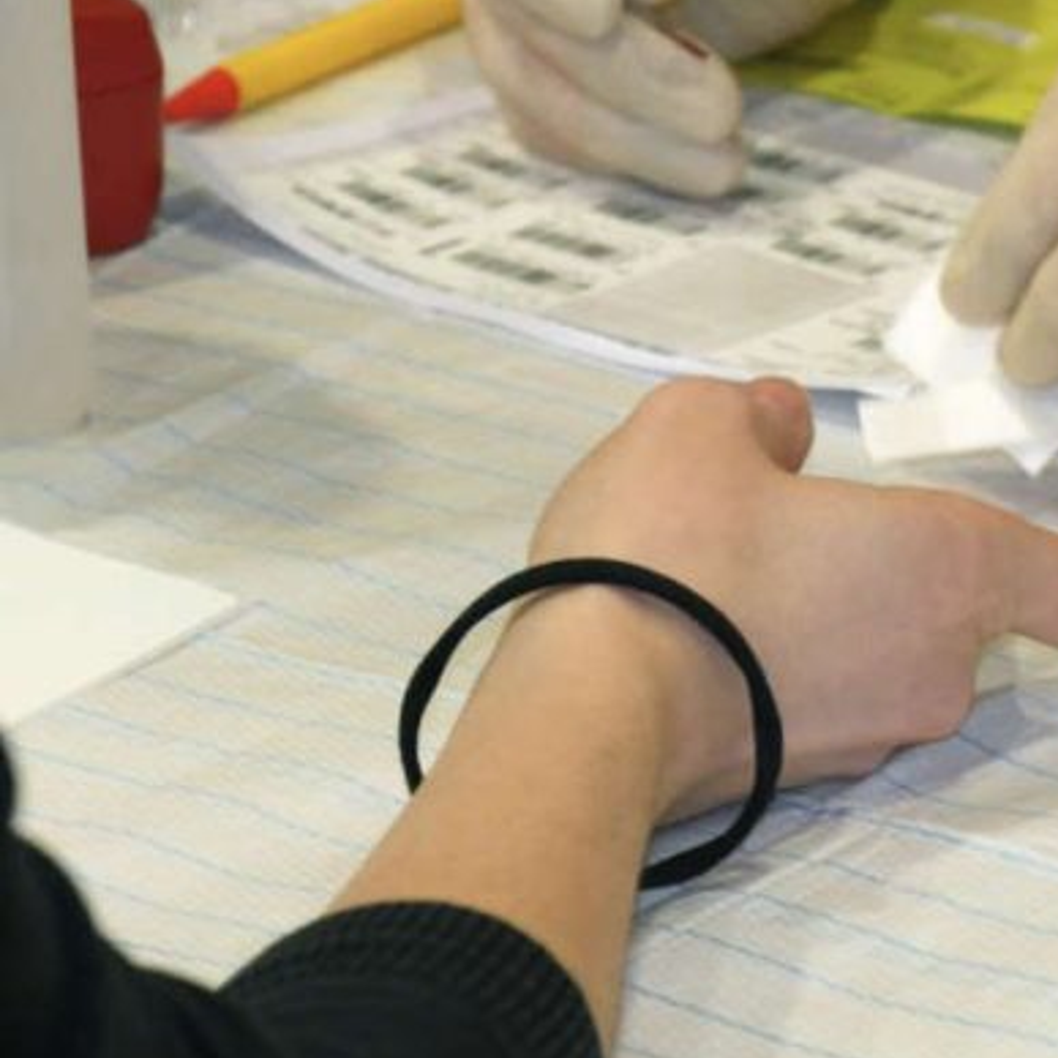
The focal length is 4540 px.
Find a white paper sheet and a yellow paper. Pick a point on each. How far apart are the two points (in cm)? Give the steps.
White paper sheet: at (623, 235), depth ≈ 120.5 cm
Yellow paper: at (953, 36), depth ≈ 131.3 cm
Gap across the image ≈ 10.8 cm
Depth gap = 131.3 − 120.5 = 10.8 cm
Straight-line distance = √(gap across the image² + depth gap²) = √(10.8² + 10.8²) = 15.3 cm
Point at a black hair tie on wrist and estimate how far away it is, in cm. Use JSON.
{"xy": [653, 590], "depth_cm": 94.1}
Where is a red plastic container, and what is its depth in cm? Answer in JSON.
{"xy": [115, 113], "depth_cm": 117.0}
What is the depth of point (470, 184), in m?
1.232
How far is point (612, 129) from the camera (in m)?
1.216
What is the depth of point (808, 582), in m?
0.962
